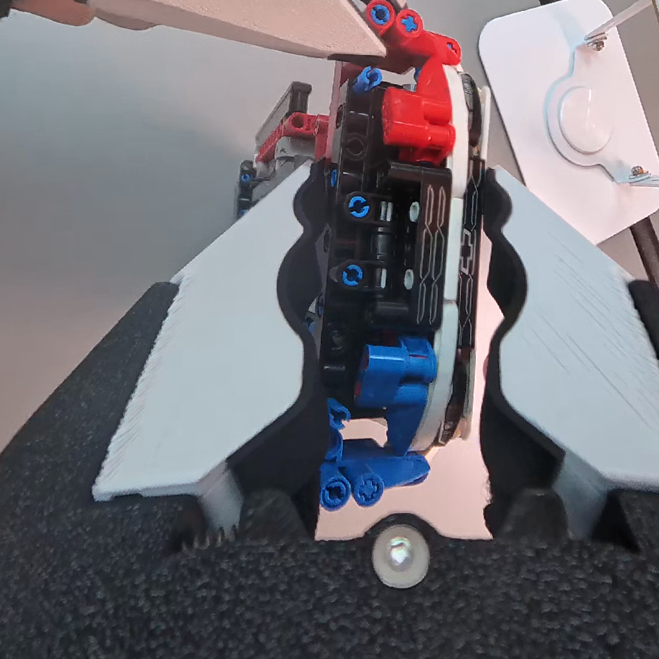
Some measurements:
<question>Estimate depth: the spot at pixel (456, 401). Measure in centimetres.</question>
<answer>It's 13.4cm away.</answer>
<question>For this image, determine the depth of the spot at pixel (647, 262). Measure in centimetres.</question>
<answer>Depth: 48.0cm.</answer>
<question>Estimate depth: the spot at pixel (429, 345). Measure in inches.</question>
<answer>Estimated at 4.9in.</answer>
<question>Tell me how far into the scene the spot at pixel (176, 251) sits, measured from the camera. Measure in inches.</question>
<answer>14.3in.</answer>
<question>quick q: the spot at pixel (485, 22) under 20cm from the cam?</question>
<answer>no</answer>
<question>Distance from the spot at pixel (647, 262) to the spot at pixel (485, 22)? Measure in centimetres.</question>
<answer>About 28.6cm.</answer>
